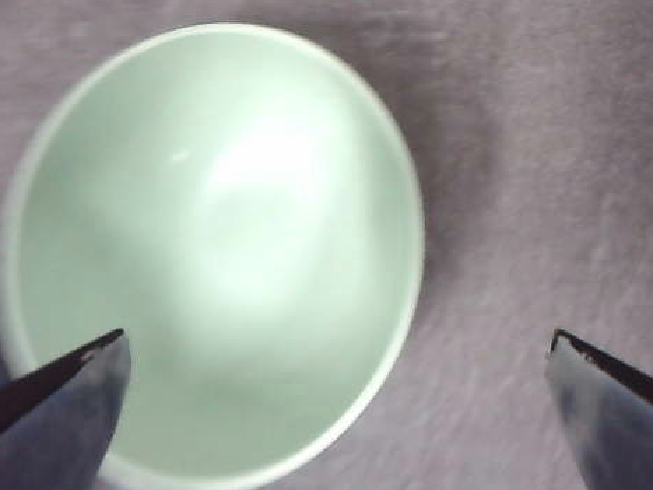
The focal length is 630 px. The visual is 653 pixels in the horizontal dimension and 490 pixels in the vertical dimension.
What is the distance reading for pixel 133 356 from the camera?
0.230 m

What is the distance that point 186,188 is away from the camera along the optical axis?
250mm

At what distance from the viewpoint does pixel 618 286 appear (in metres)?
0.203

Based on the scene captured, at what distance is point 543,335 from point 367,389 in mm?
73

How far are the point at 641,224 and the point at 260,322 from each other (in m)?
0.136

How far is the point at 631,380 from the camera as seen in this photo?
0.108m

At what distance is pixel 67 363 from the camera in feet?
0.369

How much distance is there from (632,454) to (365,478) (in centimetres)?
13.3

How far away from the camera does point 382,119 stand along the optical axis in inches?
6.90

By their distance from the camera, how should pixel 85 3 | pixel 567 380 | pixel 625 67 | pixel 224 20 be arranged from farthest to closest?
1. pixel 85 3
2. pixel 224 20
3. pixel 625 67
4. pixel 567 380

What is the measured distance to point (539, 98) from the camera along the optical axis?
21.5cm

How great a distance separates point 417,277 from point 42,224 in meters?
0.130

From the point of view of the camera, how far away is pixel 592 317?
0.672ft

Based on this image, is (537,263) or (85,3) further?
(85,3)

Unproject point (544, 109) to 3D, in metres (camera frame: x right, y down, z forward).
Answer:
(0.075, -0.046, 0.214)

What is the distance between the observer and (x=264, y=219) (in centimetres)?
23.9

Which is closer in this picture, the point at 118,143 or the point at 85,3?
the point at 118,143

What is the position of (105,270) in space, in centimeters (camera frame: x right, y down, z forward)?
(-8.0, 0.9, 23.2)

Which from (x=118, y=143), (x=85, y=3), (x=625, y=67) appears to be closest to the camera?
(x=625, y=67)

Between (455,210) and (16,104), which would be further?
(16,104)

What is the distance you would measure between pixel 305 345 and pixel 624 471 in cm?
13.2

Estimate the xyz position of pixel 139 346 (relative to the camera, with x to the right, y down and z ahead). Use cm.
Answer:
(-6.8, 3.7, 23.4)
